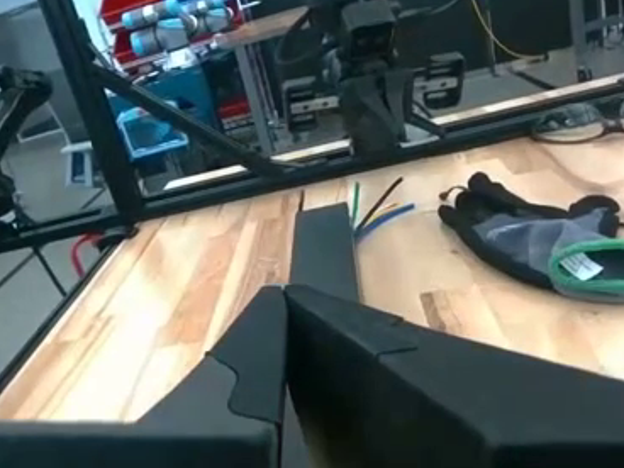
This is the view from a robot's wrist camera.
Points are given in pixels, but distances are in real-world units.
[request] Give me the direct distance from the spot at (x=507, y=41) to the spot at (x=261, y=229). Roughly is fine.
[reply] around 3.94 m
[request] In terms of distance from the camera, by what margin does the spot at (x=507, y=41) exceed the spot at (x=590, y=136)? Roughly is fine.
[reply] around 3.38 m
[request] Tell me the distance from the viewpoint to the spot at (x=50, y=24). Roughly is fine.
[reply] around 0.67 m
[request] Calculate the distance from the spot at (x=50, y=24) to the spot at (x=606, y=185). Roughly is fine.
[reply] around 0.67 m
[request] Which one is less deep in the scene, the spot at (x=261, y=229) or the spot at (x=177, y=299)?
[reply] the spot at (x=177, y=299)
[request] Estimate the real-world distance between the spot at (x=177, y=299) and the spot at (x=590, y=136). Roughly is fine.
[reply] around 0.50 m
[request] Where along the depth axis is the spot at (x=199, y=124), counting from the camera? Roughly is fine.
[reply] around 0.76 m
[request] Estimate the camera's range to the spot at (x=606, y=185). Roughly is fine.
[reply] around 0.55 m
